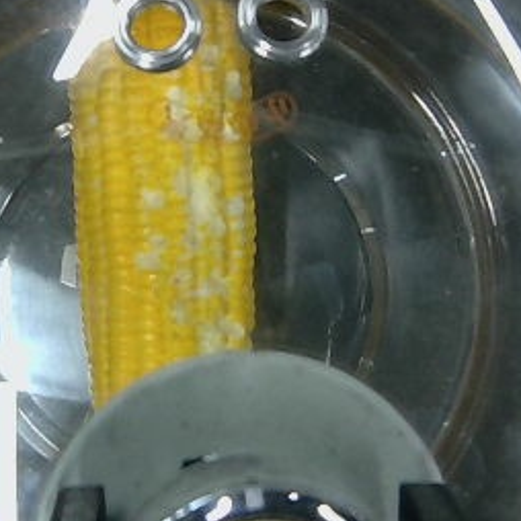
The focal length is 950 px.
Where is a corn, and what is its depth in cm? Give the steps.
Position in the image: (161, 140)
Edge pixels: (77, 202), (251, 194)
Size in the image = √((251 − 77)² + (202 − 194)²) = 174 px
Real size ≈ 4.3 cm
Distance = focal length × real size ÷ size in the image = 950 × 4.3 ÷ 174 = 23.5 cm
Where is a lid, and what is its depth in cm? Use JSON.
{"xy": [161, 91], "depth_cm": 22.2}
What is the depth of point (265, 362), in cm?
16.1
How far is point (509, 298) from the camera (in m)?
0.235
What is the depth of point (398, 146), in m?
0.232
